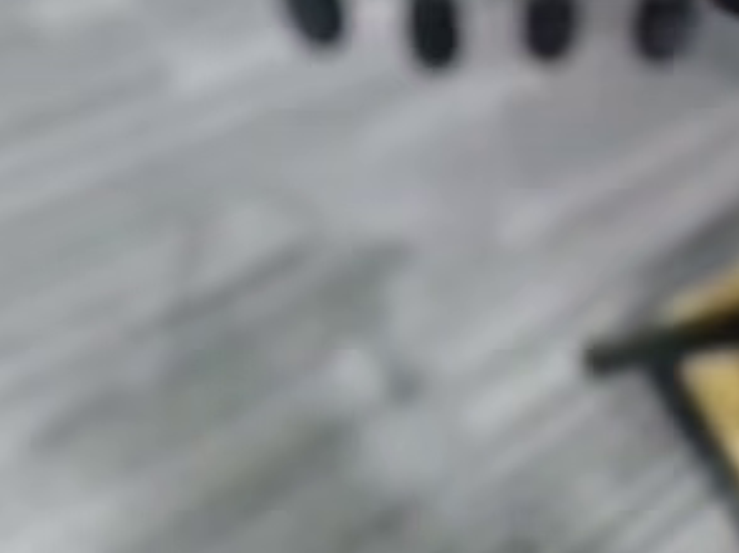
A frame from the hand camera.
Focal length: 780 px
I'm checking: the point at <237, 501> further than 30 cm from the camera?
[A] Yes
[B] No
[A]
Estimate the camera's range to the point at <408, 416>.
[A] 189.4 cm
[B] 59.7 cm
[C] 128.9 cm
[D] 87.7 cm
[B]
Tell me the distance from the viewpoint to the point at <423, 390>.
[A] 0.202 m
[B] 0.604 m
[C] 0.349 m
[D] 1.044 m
[B]
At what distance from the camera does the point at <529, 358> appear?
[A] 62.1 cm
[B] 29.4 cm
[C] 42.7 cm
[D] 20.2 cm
[A]
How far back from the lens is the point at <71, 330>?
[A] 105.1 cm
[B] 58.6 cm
[B]
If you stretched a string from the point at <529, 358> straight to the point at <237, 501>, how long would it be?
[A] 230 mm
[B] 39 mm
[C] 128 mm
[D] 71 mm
[A]
